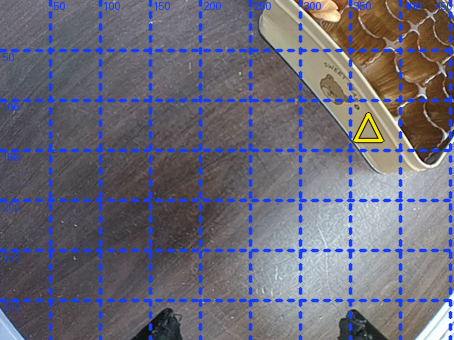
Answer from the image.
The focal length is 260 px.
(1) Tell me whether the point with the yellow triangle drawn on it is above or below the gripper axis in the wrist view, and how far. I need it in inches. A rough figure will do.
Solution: Up: 2 inches
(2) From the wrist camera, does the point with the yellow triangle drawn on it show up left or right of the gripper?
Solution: Right
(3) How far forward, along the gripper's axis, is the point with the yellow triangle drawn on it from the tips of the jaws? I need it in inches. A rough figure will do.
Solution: 5 inches
